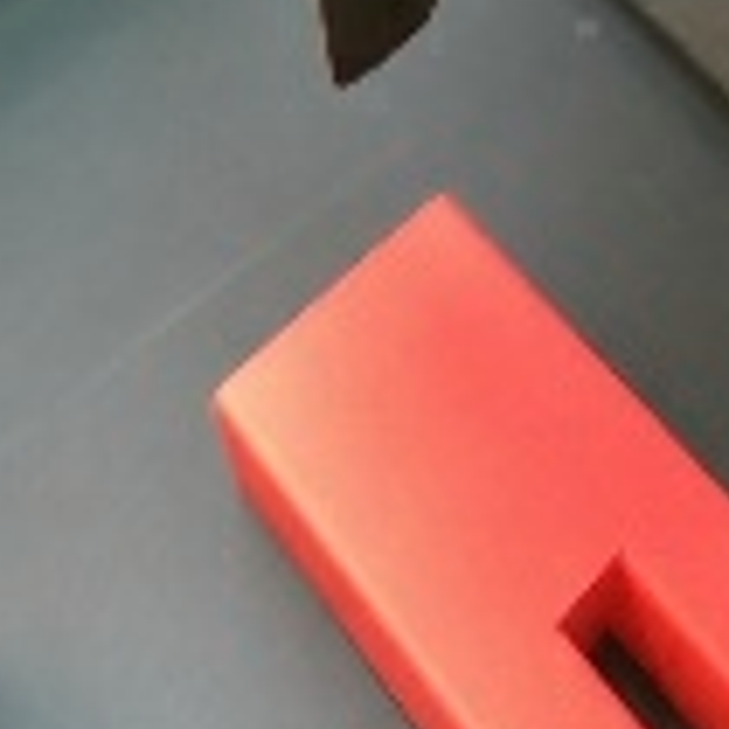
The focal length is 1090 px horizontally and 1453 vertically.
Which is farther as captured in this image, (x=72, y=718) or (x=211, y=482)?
(x=211, y=482)

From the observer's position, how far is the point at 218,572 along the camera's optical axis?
234 millimetres

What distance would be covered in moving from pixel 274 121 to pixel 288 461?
102 millimetres

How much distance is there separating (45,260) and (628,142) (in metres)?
0.148

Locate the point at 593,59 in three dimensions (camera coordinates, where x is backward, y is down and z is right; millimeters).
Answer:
(-297, -63, 64)

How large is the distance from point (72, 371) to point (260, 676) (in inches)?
3.02

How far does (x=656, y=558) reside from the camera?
0.646 ft

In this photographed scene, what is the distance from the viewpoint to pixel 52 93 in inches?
12.16

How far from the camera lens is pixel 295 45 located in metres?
0.310

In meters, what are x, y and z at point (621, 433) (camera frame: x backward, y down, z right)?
(-0.211, 0.010, 0.051)

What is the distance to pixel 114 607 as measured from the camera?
0.233 m

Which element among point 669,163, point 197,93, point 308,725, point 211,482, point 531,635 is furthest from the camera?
point 197,93

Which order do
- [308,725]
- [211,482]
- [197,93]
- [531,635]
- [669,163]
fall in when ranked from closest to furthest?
[531,635]
[308,725]
[211,482]
[669,163]
[197,93]

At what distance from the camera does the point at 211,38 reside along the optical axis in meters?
0.314

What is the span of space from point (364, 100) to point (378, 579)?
0.127m

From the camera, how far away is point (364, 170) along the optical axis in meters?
0.285

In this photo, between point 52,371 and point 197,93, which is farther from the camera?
point 197,93

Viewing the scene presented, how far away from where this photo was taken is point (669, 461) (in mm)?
207

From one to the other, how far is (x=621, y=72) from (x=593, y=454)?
4.54 inches

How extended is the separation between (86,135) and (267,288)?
6.5cm

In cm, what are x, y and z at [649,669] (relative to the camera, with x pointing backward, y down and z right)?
(-20.8, 4.5, 5.6)

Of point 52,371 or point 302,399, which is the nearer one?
point 302,399

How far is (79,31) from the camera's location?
0.320 m
